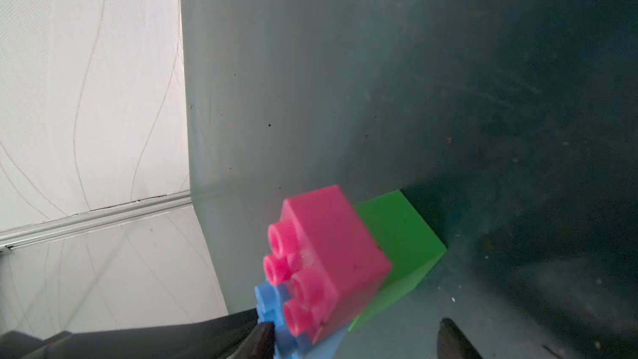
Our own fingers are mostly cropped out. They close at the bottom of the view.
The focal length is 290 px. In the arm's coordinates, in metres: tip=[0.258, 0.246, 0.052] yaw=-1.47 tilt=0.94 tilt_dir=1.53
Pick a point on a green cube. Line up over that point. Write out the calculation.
Green cube: at (402, 243)
Spot straight below the gripper: (439, 281)
Gap right in the picture ≈ -0.008 m
Gap up in the picture ≈ 0.019 m
Picture right, in the arm's axes = (cos(yaw), sin(yaw)) = (cos(-1.47), sin(-1.47)) = (0.101, -0.995)
Picture up, in the arm's axes = (-sin(yaw), cos(yaw)) = (0.995, 0.101)
Move = gap right · picture right + gap up · picture up = -0.008 · (0.101, -0.995) + 0.019 · (0.995, 0.101) = (0.018, 0.010) m
New position = tip + move = (0.258, 0.246) + (0.018, 0.010) = (0.276, 0.256) m
Distance to move = √(0.018² + 0.010²) = 0.021 m
Lined up before the move (within 0.02 m)? 0.021 ≥ 0.02, so no
